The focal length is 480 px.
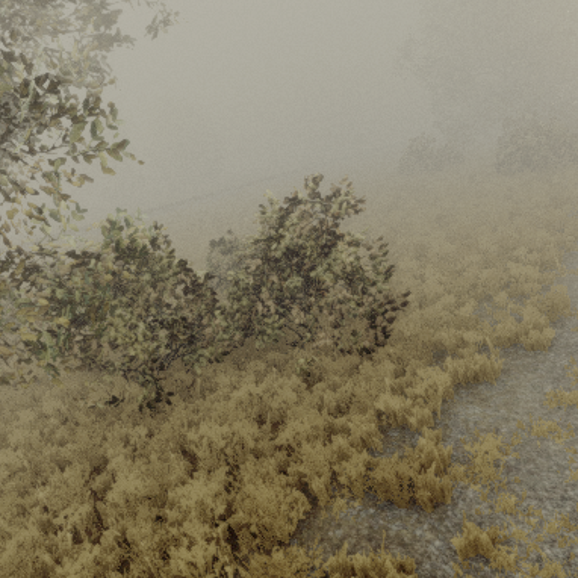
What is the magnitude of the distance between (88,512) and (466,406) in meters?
5.96

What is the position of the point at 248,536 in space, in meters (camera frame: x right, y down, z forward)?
(-0.54, 3.01, 6.27)

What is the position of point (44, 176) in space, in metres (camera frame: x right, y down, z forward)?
(-3.12, -1.44, 5.73)

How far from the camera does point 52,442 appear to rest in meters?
9.18

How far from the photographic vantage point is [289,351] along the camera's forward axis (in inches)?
433

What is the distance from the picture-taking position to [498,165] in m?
30.4

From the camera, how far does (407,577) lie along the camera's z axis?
17.3ft

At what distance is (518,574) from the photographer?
5.43 metres

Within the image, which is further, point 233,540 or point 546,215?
point 546,215

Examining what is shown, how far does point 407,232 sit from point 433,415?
43.0 feet

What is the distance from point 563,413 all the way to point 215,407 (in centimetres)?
549

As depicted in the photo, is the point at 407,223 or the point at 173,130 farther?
the point at 173,130

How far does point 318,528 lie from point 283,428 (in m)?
1.99

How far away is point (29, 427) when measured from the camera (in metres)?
9.11

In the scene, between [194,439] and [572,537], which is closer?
[572,537]

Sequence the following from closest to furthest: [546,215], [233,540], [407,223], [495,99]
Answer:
1. [233,540]
2. [546,215]
3. [407,223]
4. [495,99]

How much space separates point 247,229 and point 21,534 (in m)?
21.4

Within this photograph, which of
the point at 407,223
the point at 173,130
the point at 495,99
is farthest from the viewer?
the point at 173,130

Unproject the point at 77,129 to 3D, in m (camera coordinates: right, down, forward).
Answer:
(-2.68, -2.02, 5.68)

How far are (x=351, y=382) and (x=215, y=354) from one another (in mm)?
3133

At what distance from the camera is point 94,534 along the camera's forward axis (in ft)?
22.0

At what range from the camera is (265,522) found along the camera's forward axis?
20.3 ft
